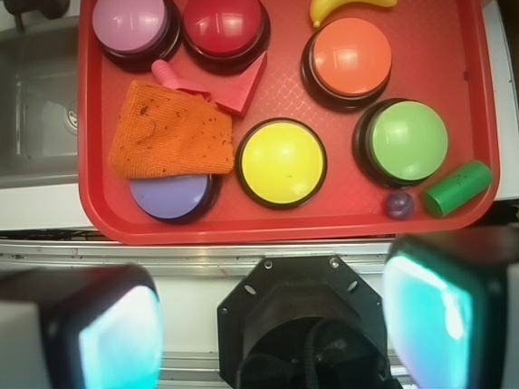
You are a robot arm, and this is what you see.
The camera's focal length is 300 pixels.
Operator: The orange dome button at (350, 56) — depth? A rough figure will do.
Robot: I'd say 27 cm.
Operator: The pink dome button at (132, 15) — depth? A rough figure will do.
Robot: I'd say 29 cm.
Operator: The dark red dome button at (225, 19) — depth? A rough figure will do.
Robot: I'd say 28 cm.
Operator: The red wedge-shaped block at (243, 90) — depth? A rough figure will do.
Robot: I'd say 29 cm.
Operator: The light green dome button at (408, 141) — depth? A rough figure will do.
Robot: I'd say 27 cm.
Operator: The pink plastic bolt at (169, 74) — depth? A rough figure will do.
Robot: I'd say 30 cm.
